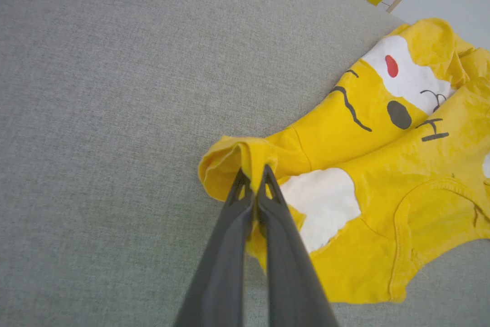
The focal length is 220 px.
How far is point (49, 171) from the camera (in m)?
0.128
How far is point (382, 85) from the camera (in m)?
0.225
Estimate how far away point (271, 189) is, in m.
0.090
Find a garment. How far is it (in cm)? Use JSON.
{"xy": [389, 181], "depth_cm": 18.1}
